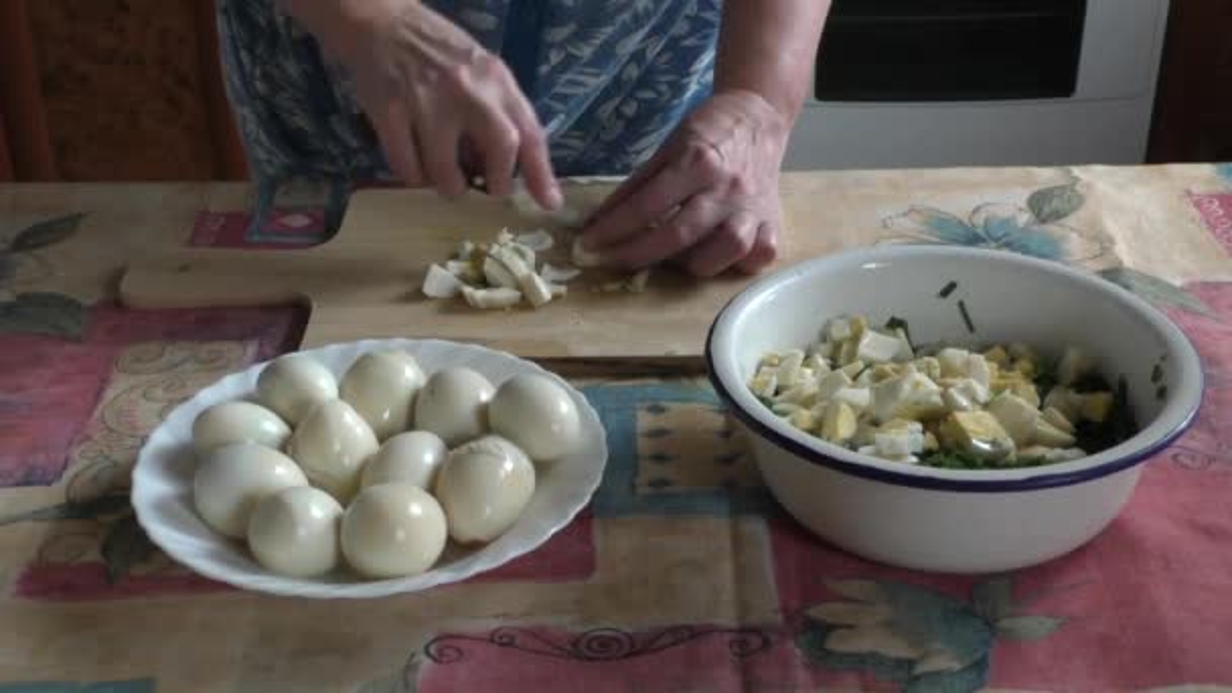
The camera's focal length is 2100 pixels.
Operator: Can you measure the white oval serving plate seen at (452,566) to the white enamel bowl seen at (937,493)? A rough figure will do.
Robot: 0.24 metres.
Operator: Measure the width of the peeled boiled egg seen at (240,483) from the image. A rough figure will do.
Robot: 0.03 metres.
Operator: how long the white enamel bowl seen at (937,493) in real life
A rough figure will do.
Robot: 0.25 metres.
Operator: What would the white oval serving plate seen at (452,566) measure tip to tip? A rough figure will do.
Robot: 0.24 metres.
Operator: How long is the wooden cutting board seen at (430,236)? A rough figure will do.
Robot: 0.46 metres.
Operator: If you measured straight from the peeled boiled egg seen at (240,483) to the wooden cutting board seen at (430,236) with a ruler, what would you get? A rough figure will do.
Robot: 0.42 metres.
